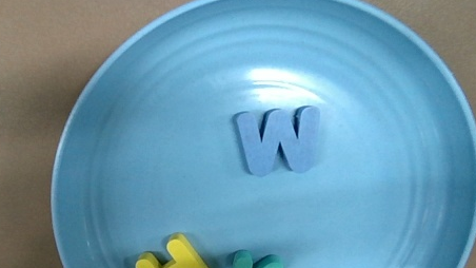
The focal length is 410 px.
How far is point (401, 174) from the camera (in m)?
0.200
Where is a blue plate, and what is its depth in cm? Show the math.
Position in the image: (108, 116)
Opposite edges: (60, 254), (474, 122)
Apparent span = sqrt((474 - 60)^2 + (254 - 122)^2) = 435 px
Real span ≈ 19.5 cm
Distance = focal length * real span / apparent span = 410 * 19.5 / 435 = 18.4 cm
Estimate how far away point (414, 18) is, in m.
0.188
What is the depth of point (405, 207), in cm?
20.4
